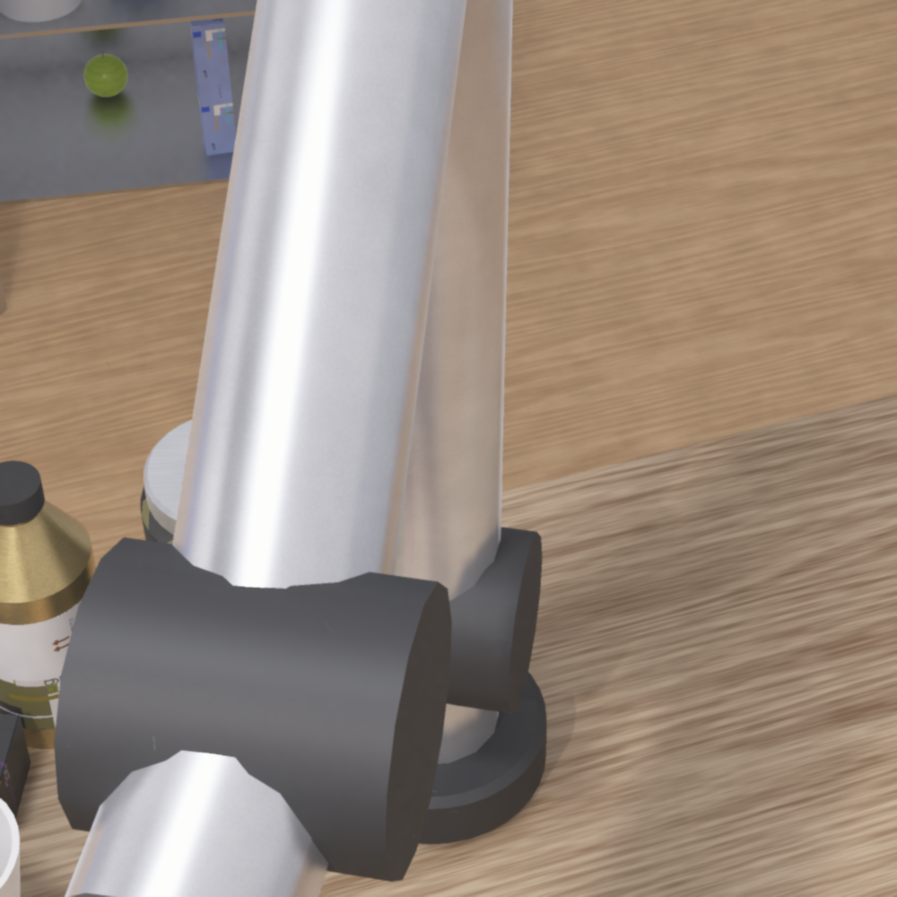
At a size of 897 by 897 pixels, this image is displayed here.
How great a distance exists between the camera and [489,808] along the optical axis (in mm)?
1039

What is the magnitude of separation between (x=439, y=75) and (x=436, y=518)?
0.316 m

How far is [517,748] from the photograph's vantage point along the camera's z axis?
1.049 m

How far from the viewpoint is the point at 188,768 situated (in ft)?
1.909

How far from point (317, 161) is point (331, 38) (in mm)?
40

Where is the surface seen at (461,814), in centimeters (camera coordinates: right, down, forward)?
(0.6, 17.2, 103.4)

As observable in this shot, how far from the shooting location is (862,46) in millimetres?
3231

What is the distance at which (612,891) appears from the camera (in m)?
1.030

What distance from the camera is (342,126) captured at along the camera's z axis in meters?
0.639

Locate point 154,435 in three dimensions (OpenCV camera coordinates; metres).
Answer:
(-0.352, -0.016, 2.637)

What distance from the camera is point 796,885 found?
103.0 centimetres

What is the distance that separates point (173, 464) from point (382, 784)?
470mm

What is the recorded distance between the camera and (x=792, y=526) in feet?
3.951

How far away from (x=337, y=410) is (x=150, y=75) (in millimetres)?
2665

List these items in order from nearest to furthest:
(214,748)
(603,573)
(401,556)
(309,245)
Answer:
1. (214,748)
2. (309,245)
3. (401,556)
4. (603,573)

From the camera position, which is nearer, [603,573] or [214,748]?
[214,748]

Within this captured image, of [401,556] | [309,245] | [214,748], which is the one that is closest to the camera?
[214,748]

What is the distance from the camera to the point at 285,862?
0.581 m

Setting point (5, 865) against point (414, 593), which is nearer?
point (414, 593)

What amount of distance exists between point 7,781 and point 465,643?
24.2 centimetres

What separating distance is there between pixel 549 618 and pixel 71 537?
0.866 ft

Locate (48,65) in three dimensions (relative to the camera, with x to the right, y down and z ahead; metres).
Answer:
(-0.584, -0.559, 3.212)

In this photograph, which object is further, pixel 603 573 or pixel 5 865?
pixel 603 573
